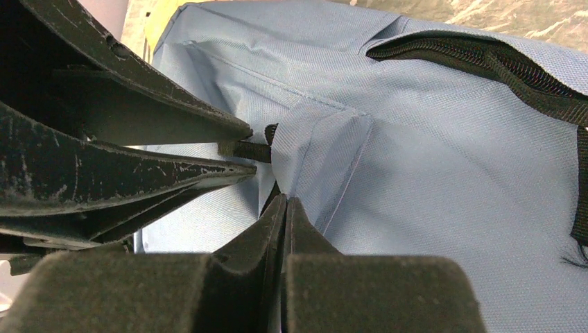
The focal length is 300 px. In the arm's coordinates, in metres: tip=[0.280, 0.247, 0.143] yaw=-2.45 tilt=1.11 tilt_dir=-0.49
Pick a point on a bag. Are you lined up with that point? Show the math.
Bag: at (427, 111)
Spot straight below the gripper: (287, 202)
Error right in the image: about 0.057 m
Error up in the image: about 0.045 m
Image right, in the arm's axes = (cos(yaw), sin(yaw)) = (cos(-2.45), sin(-2.45)) = (-0.770, -0.638)
Image up, in the arm's axes = (-sin(yaw), cos(yaw)) = (0.638, -0.770)
Move = error right * image right + error up * image up = 0.057 * (-0.770, -0.638) + 0.045 * (0.638, -0.770) = (-0.015, -0.071) m
New position = tip + move = (0.280, 0.247) + (-0.015, -0.071) = (0.265, 0.176) m
Length of the move = sqrt((-0.015)^2 + (-0.071)^2) = 0.073 m
Lined up (within 0.02 m)? 0.073 >= 0.02, so no
